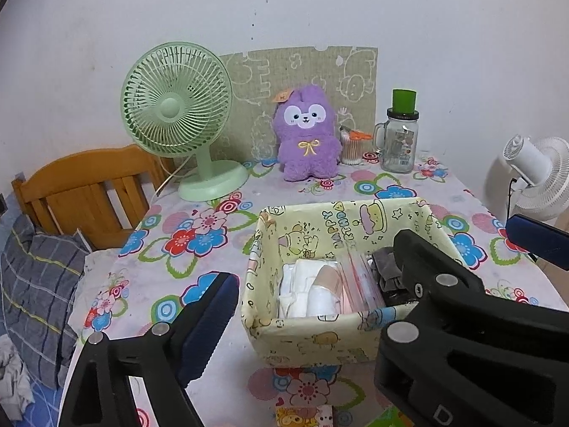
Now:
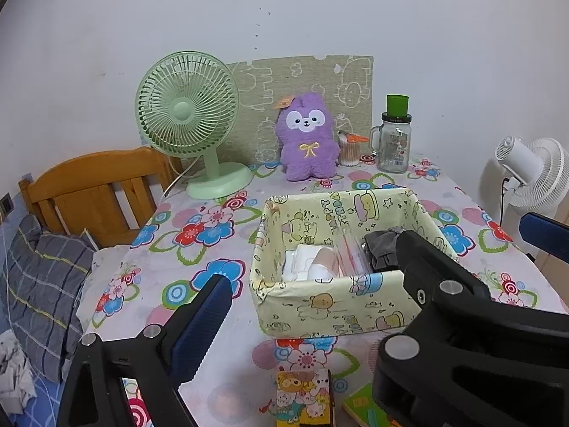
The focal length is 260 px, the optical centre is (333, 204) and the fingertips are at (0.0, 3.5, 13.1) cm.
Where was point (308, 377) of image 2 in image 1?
[309, 414]
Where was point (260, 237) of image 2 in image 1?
[253, 259]
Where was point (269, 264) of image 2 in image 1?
[264, 288]
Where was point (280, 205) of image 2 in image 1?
[276, 217]
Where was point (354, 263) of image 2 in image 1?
[361, 285]
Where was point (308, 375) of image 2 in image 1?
[310, 412]
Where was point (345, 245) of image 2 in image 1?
[350, 262]
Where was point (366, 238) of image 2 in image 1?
[373, 255]
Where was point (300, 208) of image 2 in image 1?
[299, 220]
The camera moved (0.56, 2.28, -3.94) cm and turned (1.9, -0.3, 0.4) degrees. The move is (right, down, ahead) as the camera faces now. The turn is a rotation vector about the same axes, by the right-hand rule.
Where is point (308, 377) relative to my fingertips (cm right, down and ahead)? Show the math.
In image 1: (309, 414)
Lens distortion: too large to triangulate
Estimated depth ≈ 19.8 cm
Right of the camera ≈ -2.3 cm
Down from the camera ≈ 15.8 cm
From the fingertips = (right, down, depth) − fingertips = (-2.3, 15.8, 19.8) − (0.0, 3.5, 13.1) = (-2.3, 12.3, 6.7) cm
Between the fingers? no
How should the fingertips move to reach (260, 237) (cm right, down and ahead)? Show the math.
In image 1: (253, 259)
Lens distortion: small
With the camera's turn undone = (253, 259) rotated by (-1.9, 0.3, -0.4) degrees = (254, 269)
Parallax in y = 269 − 237 = 32 px
Pixels from centre = 269 − 204 = 65 px
Depth = (focal length × move down − pixels from centre × move ahead) ÷ parallax = (260 × 2.28 − 65 × (-3.94)) ÷ 32 = (592.8 − (-256.1)) ÷ 32 = 848.9 ÷ 32 = 26.5 cm
Right of the camera ≈ -7.7 cm
Down from the camera ≈ 3.5 cm
From the fingertips = (right, down, depth) − fingertips = (-7.7, 3.5, 26.5) − (0.0, 3.5, 13.1) = (-7.7, 0.0, 13.4) cm
Between the fingers? no
